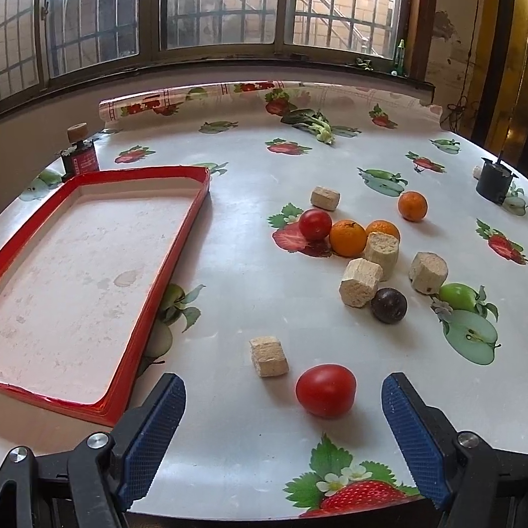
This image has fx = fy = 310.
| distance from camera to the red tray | 198 mm |
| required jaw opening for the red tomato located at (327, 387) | 33 mm |
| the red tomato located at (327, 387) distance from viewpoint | 160 mm |
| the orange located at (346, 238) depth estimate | 264 mm |
